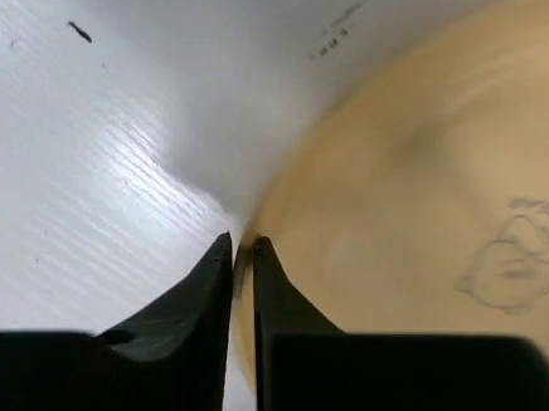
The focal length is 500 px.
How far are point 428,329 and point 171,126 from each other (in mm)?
115

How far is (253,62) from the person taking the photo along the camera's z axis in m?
0.132

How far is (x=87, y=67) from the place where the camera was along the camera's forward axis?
0.129 m

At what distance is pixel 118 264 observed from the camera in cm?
16.6

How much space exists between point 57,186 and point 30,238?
0.074 ft

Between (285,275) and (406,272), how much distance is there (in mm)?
73

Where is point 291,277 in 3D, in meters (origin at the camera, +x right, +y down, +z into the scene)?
(0.004, 0.015, 0.108)

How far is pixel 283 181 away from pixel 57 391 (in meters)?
0.113

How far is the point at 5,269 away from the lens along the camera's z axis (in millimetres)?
163

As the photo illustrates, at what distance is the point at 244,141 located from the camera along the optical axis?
5.68 inches

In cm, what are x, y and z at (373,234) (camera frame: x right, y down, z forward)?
(3.2, 0.9, 16.1)

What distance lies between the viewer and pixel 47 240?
0.158 metres

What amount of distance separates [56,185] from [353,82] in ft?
0.305

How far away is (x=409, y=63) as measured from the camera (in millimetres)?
131

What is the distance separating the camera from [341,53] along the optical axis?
13.2 centimetres

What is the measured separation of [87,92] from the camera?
5.22 inches

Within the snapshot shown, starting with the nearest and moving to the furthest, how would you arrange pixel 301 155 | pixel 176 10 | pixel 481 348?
pixel 481 348, pixel 176 10, pixel 301 155

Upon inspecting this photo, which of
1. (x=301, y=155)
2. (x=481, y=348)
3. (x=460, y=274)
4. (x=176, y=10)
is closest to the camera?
(x=481, y=348)

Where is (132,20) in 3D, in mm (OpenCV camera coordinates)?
(-36, -47, 123)

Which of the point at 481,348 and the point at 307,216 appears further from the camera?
the point at 307,216

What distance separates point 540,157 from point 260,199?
8.4cm

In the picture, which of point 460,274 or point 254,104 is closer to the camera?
point 254,104

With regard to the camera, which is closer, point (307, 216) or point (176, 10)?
point (176, 10)
